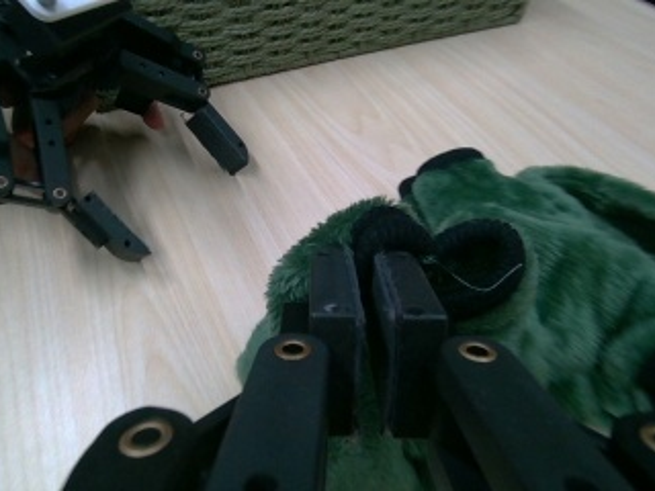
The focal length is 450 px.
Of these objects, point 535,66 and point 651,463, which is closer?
point 651,463

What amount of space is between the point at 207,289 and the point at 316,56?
21.9cm

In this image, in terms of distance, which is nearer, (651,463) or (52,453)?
(651,463)

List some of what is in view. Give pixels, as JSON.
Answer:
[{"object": "black cuff", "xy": [479, 258]}]

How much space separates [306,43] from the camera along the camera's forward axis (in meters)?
0.338

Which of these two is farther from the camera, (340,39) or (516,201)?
(340,39)

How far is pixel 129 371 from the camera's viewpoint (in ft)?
0.640

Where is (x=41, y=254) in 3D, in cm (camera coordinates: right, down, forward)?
(-15.3, 0.5, 23.3)

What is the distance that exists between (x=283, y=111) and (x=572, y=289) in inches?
8.63

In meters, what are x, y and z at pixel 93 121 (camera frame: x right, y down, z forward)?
(-0.164, -0.086, 0.304)

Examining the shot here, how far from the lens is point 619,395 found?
0.166 metres

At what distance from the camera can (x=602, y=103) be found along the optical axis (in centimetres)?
33.7

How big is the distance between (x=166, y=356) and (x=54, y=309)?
6.5cm

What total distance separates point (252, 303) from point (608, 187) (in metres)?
0.193

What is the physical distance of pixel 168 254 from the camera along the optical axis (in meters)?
0.236

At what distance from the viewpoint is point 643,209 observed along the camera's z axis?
0.727ft

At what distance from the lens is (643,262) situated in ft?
0.589

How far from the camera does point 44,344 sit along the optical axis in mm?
201
